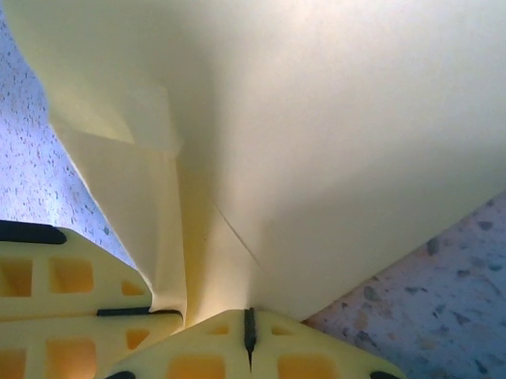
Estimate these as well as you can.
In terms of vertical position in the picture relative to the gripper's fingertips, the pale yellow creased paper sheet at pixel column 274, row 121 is further up.
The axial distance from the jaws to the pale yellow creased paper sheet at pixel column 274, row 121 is 1.1 centimetres.
